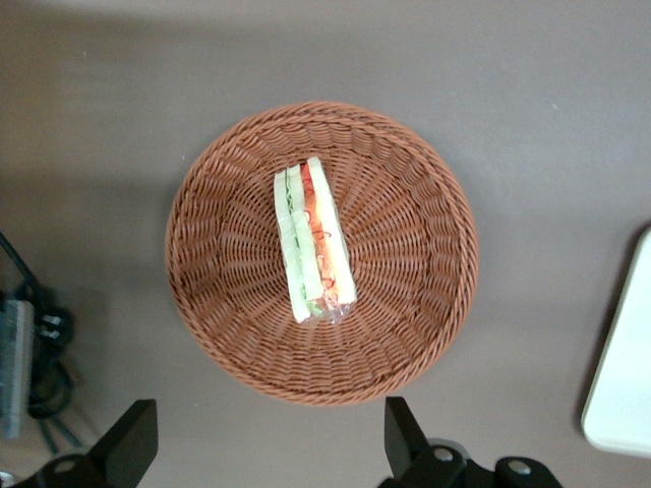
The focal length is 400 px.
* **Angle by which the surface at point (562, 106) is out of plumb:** 90°
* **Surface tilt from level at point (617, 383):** 0°
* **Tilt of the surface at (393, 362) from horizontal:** 59°
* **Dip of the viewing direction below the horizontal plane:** 78°
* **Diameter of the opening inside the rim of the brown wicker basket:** 10.8 inches
